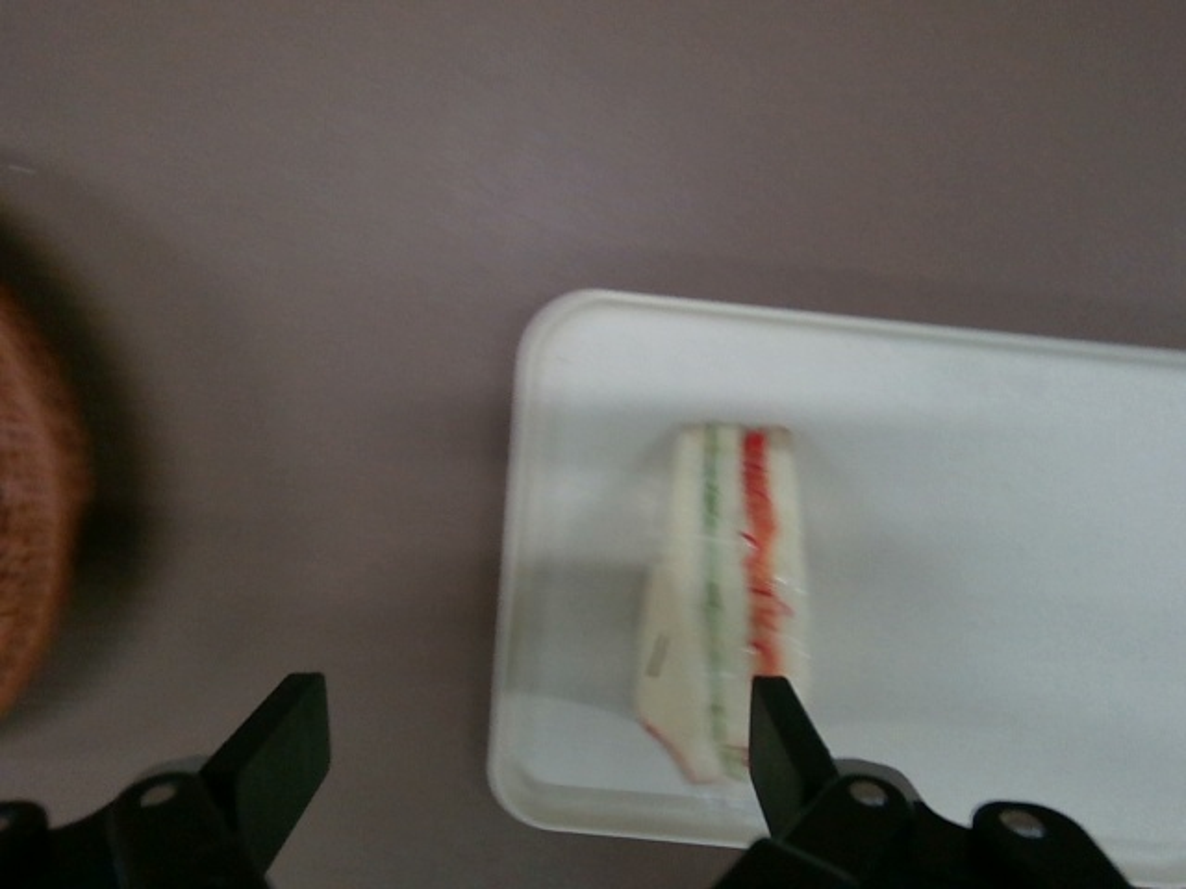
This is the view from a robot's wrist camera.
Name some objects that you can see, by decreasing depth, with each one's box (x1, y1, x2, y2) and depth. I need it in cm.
- white plastic tray: [489, 291, 1186, 885]; 33.1 cm
- brown woven basket: [0, 283, 91, 713]; 27.5 cm
- wrapped sandwich: [636, 424, 806, 783]; 27.2 cm

